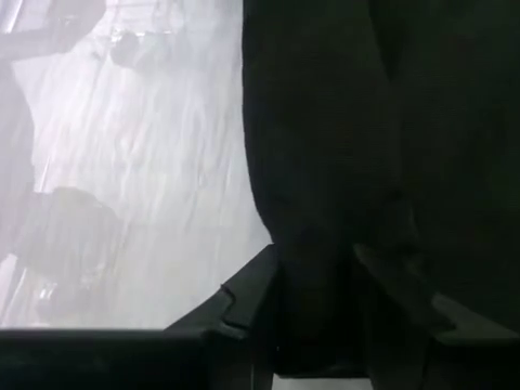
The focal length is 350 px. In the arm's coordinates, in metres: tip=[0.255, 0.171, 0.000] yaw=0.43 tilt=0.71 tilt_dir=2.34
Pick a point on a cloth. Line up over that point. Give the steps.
Cloth: pixel (315, 270)
Going straight down, the gripper lands at: (319, 255)
Error right in the picture ~ 0.000 m
Error up in the picture ~ -0.004 m
Picture right, in the arm's axes = (cos(yaw), sin(yaw)) = (cos(0.43), sin(0.43)) = (0.909, 0.417)
Picture up, in the arm's axes = (-sin(yaw), cos(yaw)) = (-0.417, 0.909)
Move = error right * picture right + error up * picture up = 0.000 * (0.909, 0.417) + (-0.004) * (-0.417, 0.909) = (0.002, -0.004) m
Target = tip + move = (0.255, 0.171) + (0.002, -0.004) = (0.257, 0.167) m
Length of the move = sqrt(0.002**2 + (-0.004)**2) = 0.004 m
Already lined up (within 0.02 m)? 0.004 < 0.02, so yes
